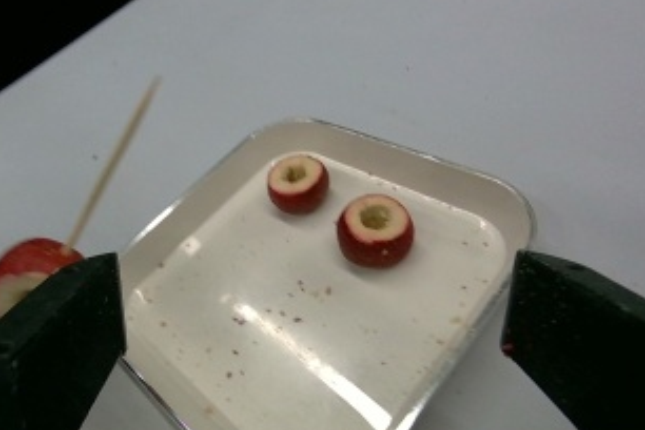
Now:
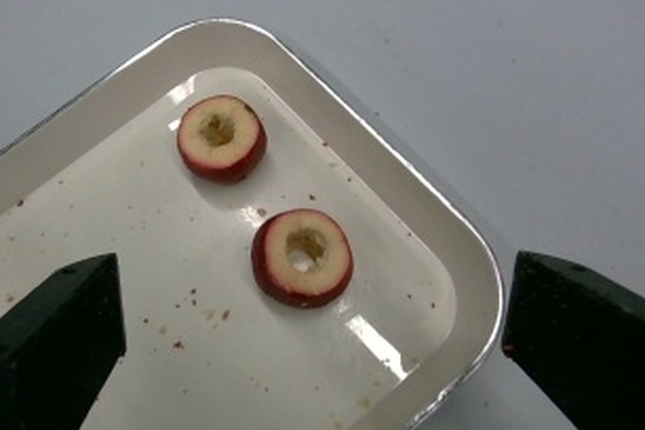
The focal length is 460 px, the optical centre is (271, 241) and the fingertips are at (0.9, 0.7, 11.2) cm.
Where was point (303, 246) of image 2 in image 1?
[373, 224]
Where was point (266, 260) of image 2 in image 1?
[349, 228]
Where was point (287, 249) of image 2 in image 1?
[362, 222]
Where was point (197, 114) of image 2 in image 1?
[277, 170]
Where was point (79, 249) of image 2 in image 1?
[207, 281]
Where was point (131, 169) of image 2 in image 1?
[236, 225]
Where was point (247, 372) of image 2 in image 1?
[355, 323]
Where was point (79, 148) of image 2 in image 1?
[197, 221]
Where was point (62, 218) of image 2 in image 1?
[192, 266]
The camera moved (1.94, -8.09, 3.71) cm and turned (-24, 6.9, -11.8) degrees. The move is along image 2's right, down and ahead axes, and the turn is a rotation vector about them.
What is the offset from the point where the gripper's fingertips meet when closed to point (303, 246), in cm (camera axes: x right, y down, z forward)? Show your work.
In image 1: (373, 224)
Lens distortion: small
Corrected for the turn = (373, 224) rotated by (24, -6.9, 11.8) degrees = (346, 38)
Disparity in y = 38 - 246 = -208 px
Pixels from centre = 38 - 241 = -203 px
Depth = (focal length × move down - pixels from centre × move ahead) / disparity = (460 × (-8.09) - (-203) × 3.71) / (-208) = (-3721.4 - (-753.13)) / (-208) = -2968.27 / (-208) = 14.3 cm
Right of the camera = (x - centre x) × depth / focal length = (303 - 271) × 14.3 / 460 = 1.0 cm
Down from the camera = (y - centre y) × depth / focal length = (246 - 241) × 14.3 / 460 = 0.2 cm
From the fingertips = (right, down, depth) - fingertips = (1.0, 0.2, 14.3) - (0.9, 0.7, 11.2) = (0.1, -0.5, 3.1) cm
Between the fingers? no
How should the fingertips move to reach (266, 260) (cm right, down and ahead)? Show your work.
In image 1: (349, 228)
Lens distortion: small
Corrected for the turn = (349, 228) rotated by (24, -6.9, 11.8) degrees = (320, 36)
Disparity in y = 36 - 260 = -224 px
Pixels from centre = 36 - 241 = -205 px
Depth = (focal length × move down - pixels from centre × move ahead) / disparity = (460 × (-8.09) - (-205) × 3.71) / (-224) = (-3721.4 - (-760.55)) / (-224) = -2960.85 / (-224) = 13.2 cm
Right of the camera = (x - centre x) × depth / focal length = (266 - 271) × 13.2 / 460 = -0.1 cm
Down from the camera = (y - centre y) × depth / focal length = (260 - 241) × 13.2 / 460 = 0.5 cm
From the fingertips = (right, down, depth) - fingertips = (-0.1, 0.5, 13.2) - (0.9, 0.7, 11.2) = (-1.0, -0.2, 2.0) cm
Between the fingers? no
